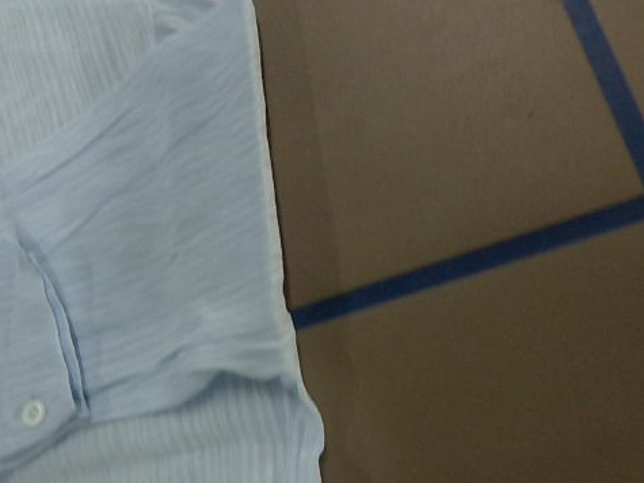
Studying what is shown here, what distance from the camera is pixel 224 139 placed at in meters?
0.29

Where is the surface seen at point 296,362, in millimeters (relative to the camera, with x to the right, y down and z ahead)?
(-11, 51, 264)

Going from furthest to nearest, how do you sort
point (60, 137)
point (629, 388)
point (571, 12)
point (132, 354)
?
point (60, 137)
point (132, 354)
point (571, 12)
point (629, 388)

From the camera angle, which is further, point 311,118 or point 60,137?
point 60,137

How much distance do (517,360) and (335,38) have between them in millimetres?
164

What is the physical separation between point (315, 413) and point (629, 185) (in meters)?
0.16

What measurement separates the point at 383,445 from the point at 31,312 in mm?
184

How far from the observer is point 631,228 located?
25.3cm

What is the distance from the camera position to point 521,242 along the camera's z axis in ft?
0.86

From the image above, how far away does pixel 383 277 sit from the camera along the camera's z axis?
0.27 metres

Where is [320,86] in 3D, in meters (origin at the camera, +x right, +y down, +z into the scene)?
(-0.001, -0.073, 0.293)

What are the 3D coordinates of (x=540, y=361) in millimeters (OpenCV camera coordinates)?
(86, 48, 254)

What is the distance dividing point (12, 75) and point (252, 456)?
24.0cm

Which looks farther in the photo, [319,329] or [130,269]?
[130,269]

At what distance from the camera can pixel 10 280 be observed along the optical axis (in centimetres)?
31.5

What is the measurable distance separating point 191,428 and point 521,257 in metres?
0.16

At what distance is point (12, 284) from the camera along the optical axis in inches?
12.39

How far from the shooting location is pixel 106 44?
1.061 ft

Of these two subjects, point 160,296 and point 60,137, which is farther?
point 60,137

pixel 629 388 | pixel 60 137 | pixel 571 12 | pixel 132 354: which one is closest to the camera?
pixel 629 388

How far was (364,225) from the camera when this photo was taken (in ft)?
0.91

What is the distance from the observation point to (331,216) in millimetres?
282

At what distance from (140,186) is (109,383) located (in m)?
0.10
